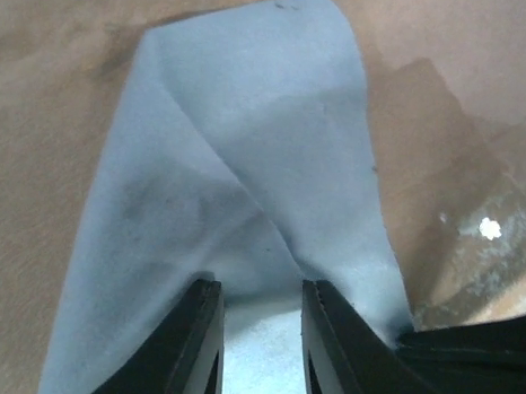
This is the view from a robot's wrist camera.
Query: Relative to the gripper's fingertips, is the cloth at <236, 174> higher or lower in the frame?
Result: higher
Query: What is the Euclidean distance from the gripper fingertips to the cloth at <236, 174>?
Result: 2.9 centimeters
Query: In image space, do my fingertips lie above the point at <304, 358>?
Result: yes
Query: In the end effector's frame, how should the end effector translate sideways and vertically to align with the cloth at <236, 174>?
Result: left by 0.6 centimeters / up by 2.7 centimeters
